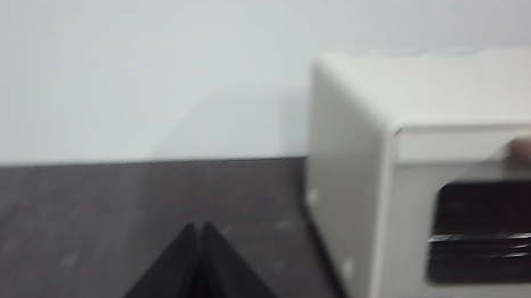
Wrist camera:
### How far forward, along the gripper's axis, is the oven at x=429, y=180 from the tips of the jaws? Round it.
Roughly 0.21 m.

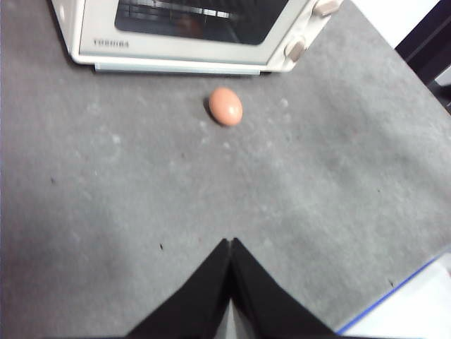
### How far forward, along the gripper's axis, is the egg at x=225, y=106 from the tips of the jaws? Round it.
Roughly 0.34 m.

